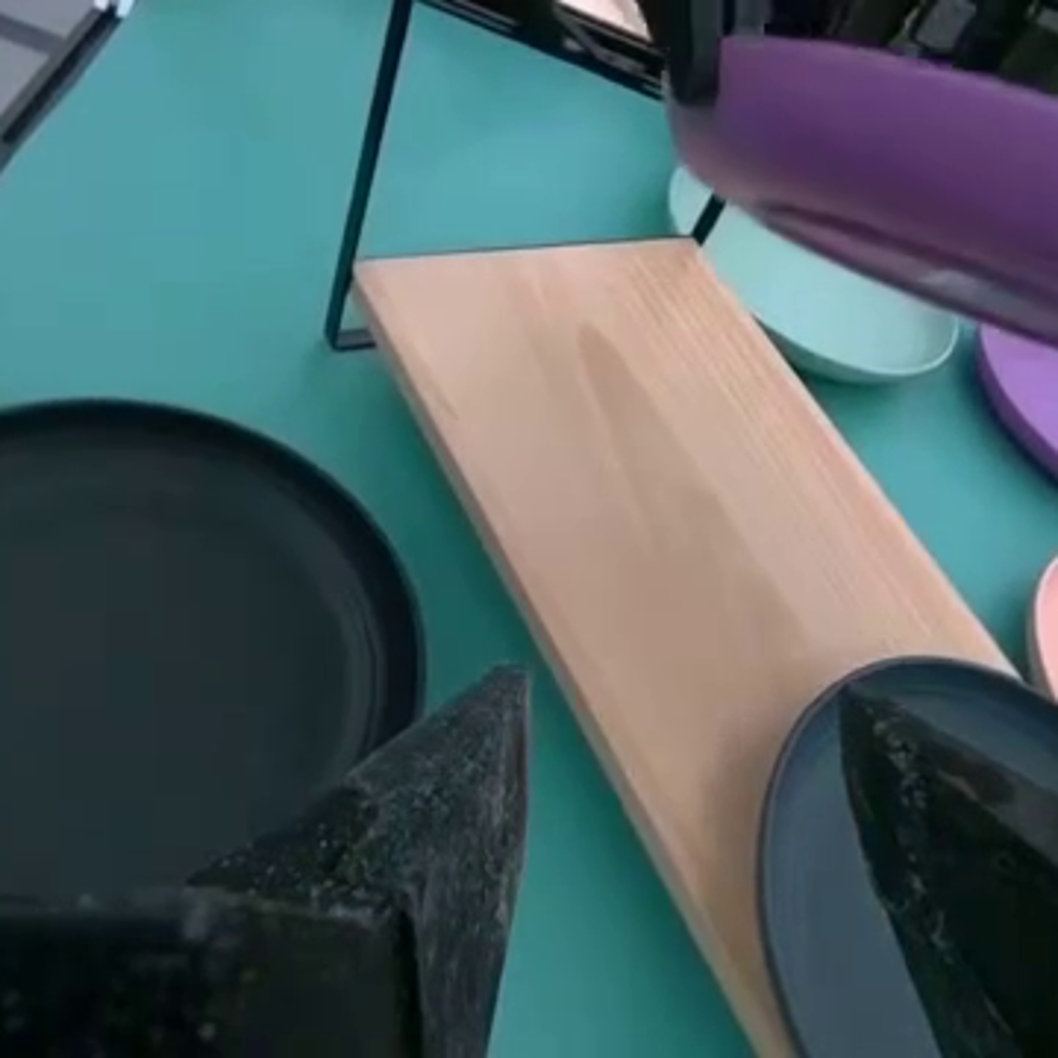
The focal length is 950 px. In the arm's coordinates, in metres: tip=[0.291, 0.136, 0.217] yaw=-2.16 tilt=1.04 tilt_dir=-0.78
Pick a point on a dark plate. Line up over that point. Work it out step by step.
Dark plate: at (63, 659)
Spot straight below the gripper: (388, 1029)
Error right in the picture ≈ -0.117 m
Error up in the picture ≈ 0.099 m
Picture right, in the arm's axes = (cos(yaw), sin(yaw)) = (cos(-2.16), sin(-2.16)) = (-0.556, -0.831)
Picture up, in the arm's axes = (-sin(yaw), cos(yaw)) = (0.831, -0.556)
Move = error right * picture right + error up * picture up = -0.117 * (-0.556, -0.831) + 0.099 * (0.831, -0.556) = (0.147, 0.042) m
Goal = tip + move = (0.291, 0.136) + (0.147, 0.042) = (0.438, 0.178) m
Distance to move = sqrt(0.147^2 + 0.042^2) = 0.153 m
Lined up before moving (within 0.02 m)? 0.153 >= 0.02, so no
